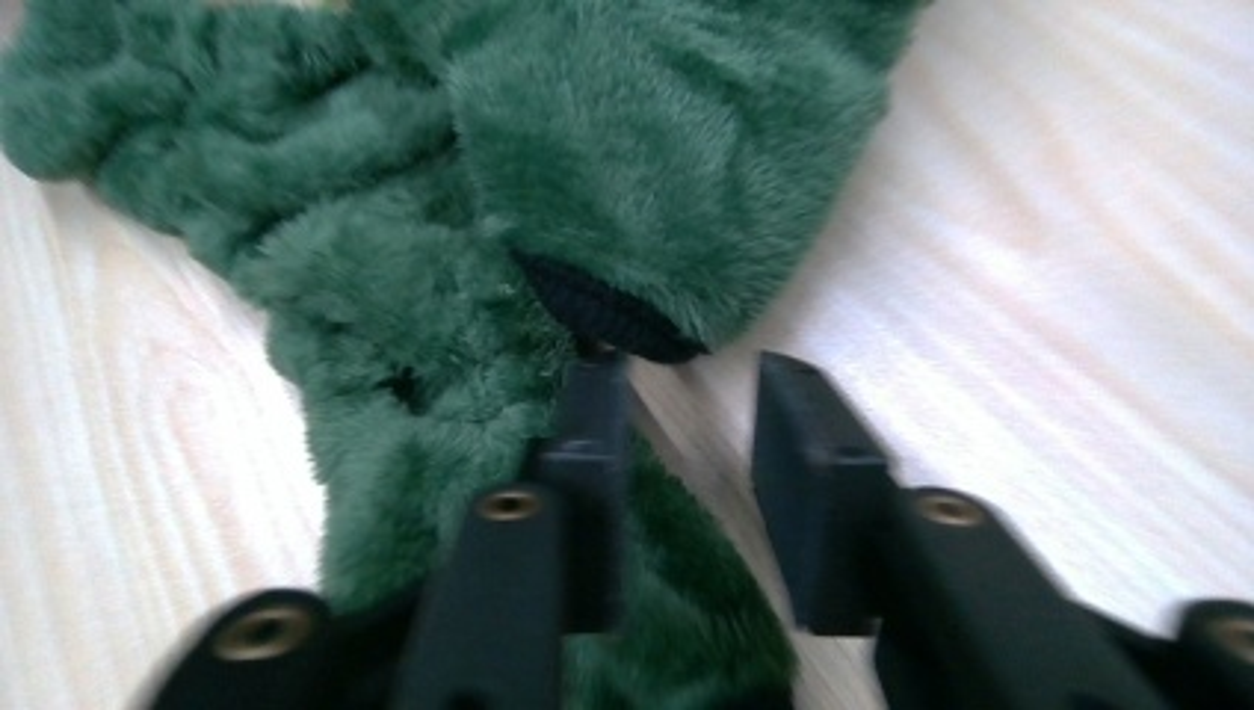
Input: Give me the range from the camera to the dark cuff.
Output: around 3.8 inches
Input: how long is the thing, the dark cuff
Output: around 1.1 inches
